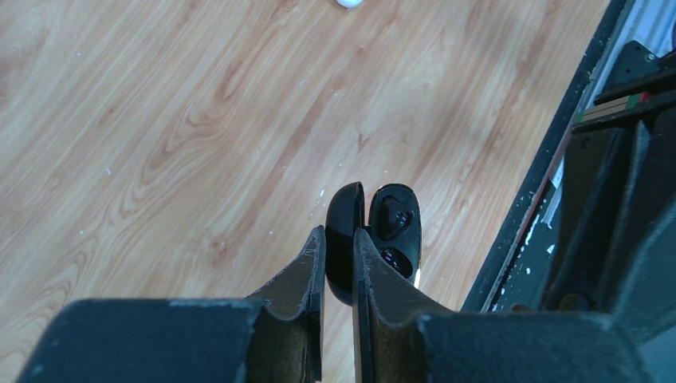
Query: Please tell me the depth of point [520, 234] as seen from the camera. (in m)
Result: 0.435 m
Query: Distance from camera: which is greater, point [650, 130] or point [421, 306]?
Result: point [650, 130]
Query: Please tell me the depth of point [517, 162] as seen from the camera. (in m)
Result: 0.440 m
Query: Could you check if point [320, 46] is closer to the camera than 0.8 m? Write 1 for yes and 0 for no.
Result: 1
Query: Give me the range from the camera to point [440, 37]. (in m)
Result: 0.434 m
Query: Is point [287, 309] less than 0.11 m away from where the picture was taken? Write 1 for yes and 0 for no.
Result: 1
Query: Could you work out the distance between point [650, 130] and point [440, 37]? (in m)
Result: 0.363 m
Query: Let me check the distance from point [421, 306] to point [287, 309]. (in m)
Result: 0.029 m
